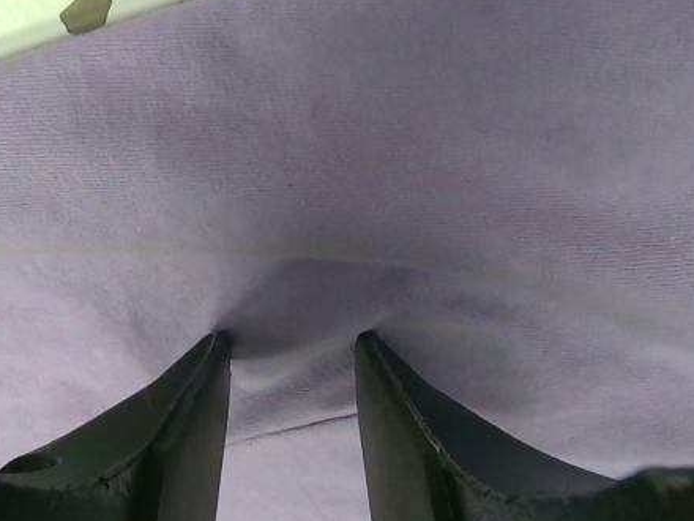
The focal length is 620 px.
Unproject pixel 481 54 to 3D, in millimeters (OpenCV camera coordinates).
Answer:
(22, -34, 106)

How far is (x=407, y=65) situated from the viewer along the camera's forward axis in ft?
0.354

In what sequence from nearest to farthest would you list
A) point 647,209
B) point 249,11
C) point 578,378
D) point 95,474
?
point 95,474 < point 249,11 < point 647,209 < point 578,378

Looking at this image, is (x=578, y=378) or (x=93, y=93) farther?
(x=578, y=378)

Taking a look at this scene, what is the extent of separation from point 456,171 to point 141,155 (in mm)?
61

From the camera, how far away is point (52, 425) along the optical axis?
175 millimetres

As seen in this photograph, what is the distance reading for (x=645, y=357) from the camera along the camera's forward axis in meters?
0.149

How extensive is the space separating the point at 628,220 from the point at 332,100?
6.2 centimetres

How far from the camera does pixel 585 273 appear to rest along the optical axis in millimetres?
132

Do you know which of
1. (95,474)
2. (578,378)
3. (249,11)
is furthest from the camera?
(578,378)

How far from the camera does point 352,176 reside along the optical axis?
12.1 cm

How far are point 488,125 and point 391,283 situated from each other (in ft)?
0.133

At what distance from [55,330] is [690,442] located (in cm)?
16.7

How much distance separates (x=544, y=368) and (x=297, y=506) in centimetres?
9.6

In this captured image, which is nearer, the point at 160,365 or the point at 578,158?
the point at 578,158

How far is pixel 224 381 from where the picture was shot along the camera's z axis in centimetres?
13.2

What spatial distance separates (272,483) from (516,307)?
10.1 cm

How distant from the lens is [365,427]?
0.129 metres

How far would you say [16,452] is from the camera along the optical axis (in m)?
0.185

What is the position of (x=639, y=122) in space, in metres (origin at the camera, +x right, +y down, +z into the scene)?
(0.051, -0.024, 0.113)

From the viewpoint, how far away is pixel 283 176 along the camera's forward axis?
4.77 inches

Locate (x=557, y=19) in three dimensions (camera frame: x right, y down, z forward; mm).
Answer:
(34, -39, 103)
